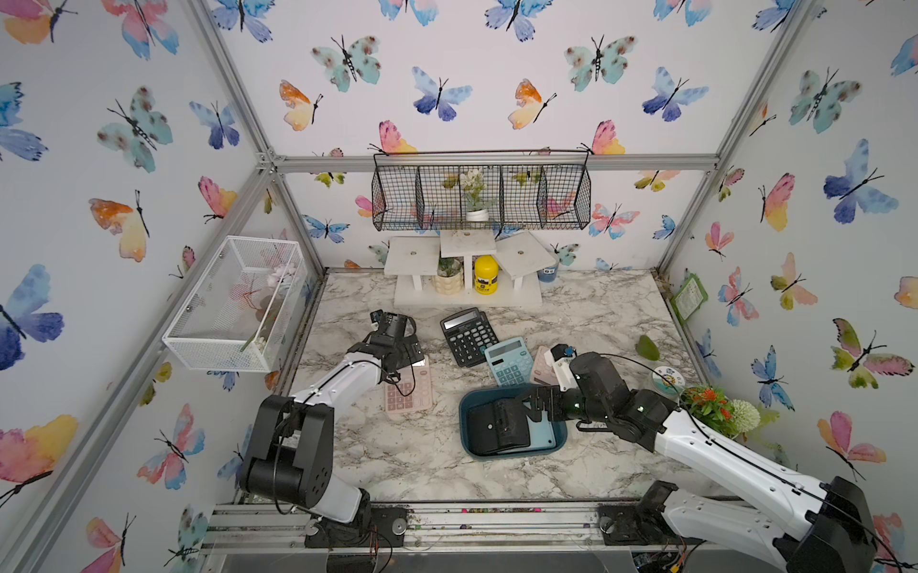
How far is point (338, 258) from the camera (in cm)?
123.2
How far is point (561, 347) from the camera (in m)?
0.723
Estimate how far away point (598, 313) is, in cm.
112.0
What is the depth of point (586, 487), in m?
0.807
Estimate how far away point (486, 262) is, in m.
1.064
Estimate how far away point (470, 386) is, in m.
0.963
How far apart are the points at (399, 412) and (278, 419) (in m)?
0.478
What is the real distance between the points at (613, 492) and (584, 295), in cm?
58.0
